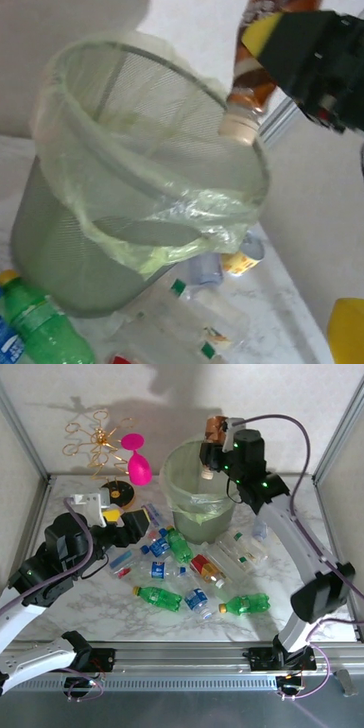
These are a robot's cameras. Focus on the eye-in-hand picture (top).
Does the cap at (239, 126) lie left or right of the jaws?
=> Easy: right.
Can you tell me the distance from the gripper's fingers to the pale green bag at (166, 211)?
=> About 0.206 m from the pale green bag at (166, 211).
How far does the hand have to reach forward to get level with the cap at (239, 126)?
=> Estimated 0.233 m.
